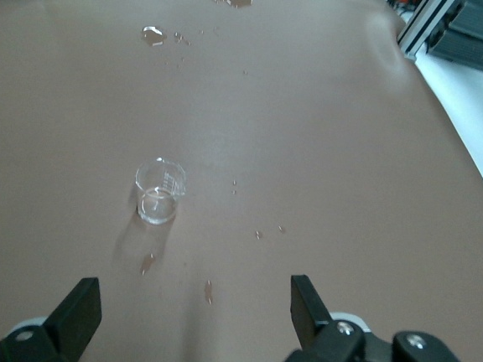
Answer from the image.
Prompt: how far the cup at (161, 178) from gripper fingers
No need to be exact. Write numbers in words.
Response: Two hundred thirty-eight millimetres.

